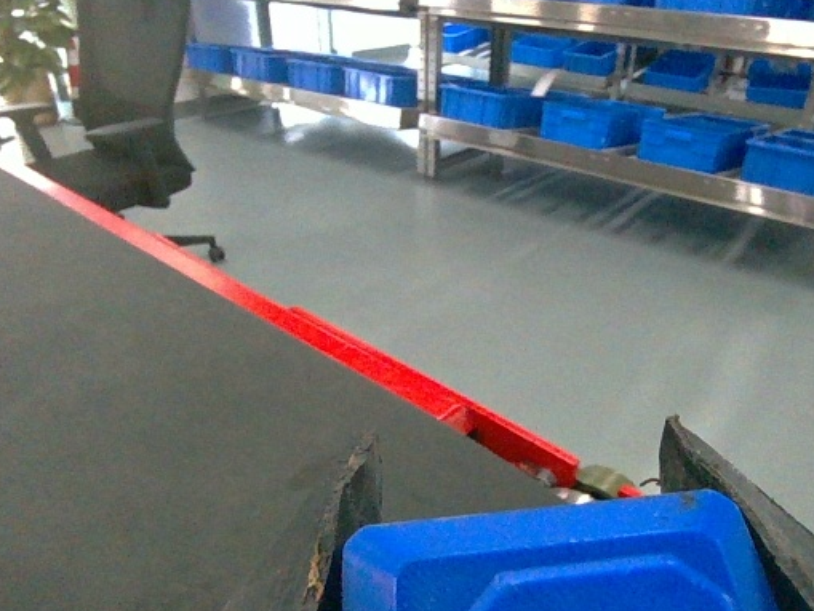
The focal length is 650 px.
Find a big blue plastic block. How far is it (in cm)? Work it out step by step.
Location: (645, 587)
Endpoints: (344, 587), (768, 587)
Size in pixels = 768 - 344 = 424 px
Actual size ≈ 4.4 cm
Distance = focal length × actual size / size in pixels = 650 × 4.4 / 424 = 6.7 cm
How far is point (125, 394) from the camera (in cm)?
52.0
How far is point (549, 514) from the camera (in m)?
0.071
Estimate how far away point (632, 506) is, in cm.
7.2
